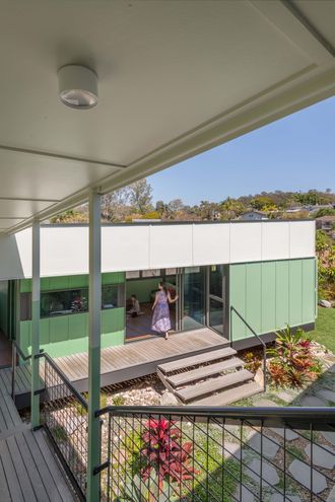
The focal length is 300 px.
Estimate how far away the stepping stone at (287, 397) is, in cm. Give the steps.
Edge pixels: (277, 395), (295, 395)
True span ≈ 37.2 cm
Span in pixels = 295 - 277 = 18 px
Distance from the camera = focal length * true span / span in pixels = 300 * 37.2 / 18 = 620.0 cm
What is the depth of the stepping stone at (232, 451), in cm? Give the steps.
Edge pixels: (228, 441), (228, 458)
True span ≈ 25.5 cm
Span in pixels = 458 - 441 = 17 px
Distance from the camera = focal length * true span / span in pixels = 300 * 25.5 / 17 = 450.0 cm
